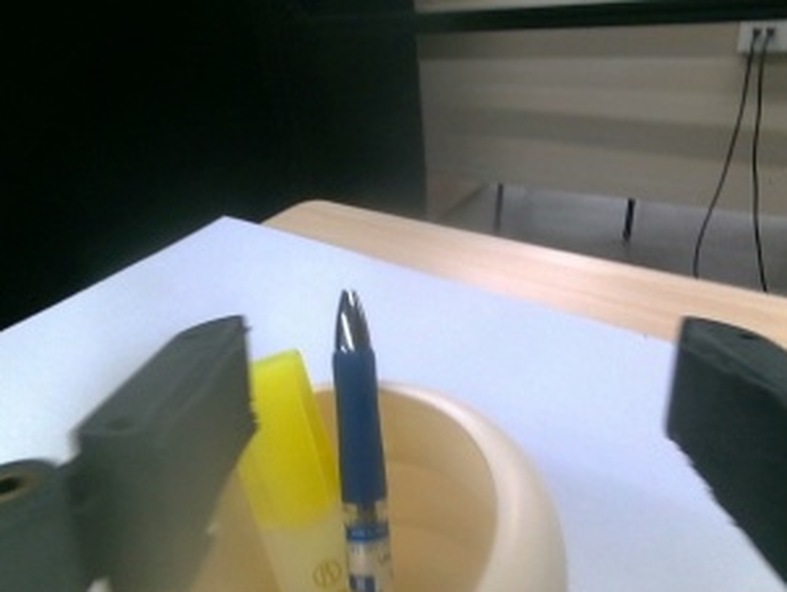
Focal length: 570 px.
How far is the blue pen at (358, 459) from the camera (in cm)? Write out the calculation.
Actual size ≈ 1.0 cm
Opposite edges: (339, 461), (380, 458)
Size in the image = √((380 − 339)² + (461 − 458)²) = 41 px
Distance from the camera = focal length × actual size / size in the image = 570 × 1.0 / 41 = 13.9 cm
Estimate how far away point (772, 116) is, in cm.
114.5
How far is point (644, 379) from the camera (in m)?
0.276
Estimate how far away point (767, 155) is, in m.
1.188
